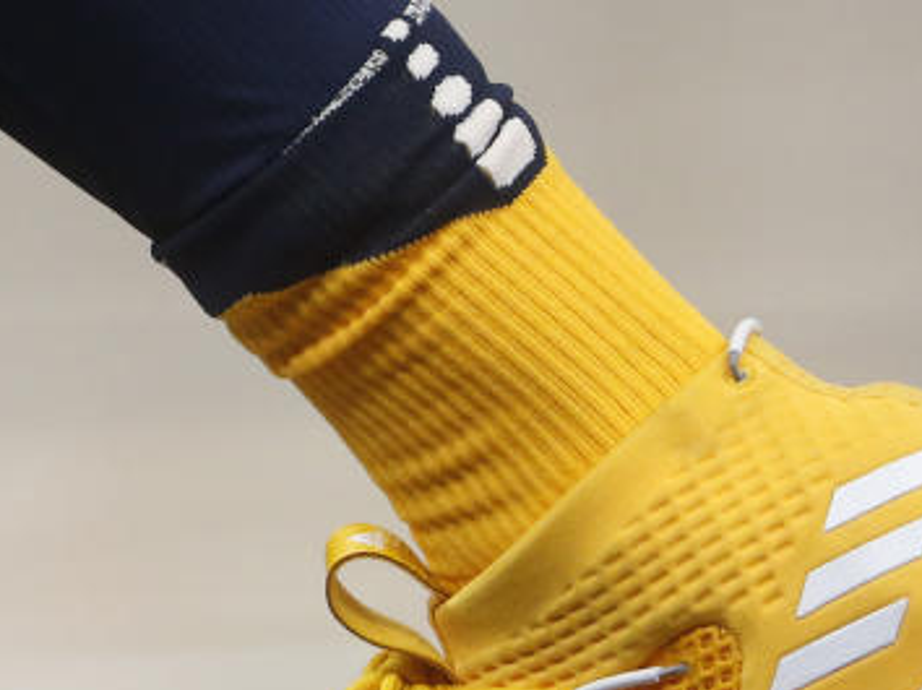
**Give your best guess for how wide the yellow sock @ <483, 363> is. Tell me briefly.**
It's about 0.087 metres across.

